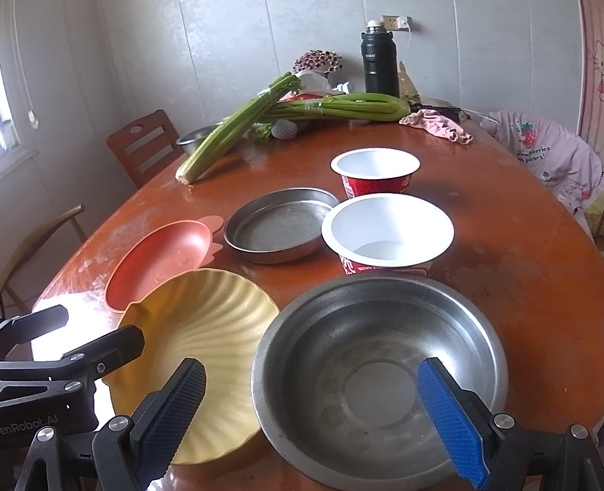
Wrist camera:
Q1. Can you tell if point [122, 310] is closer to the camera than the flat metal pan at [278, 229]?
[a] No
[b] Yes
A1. b

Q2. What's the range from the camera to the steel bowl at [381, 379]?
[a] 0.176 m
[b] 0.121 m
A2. a

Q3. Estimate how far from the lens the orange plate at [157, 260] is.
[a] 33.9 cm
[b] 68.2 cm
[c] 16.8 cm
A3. a

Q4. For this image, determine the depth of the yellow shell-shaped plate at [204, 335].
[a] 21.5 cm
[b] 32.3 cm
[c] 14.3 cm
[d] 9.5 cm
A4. a

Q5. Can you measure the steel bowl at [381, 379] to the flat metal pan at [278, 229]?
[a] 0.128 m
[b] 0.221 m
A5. b

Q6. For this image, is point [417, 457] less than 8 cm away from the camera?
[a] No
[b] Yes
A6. a

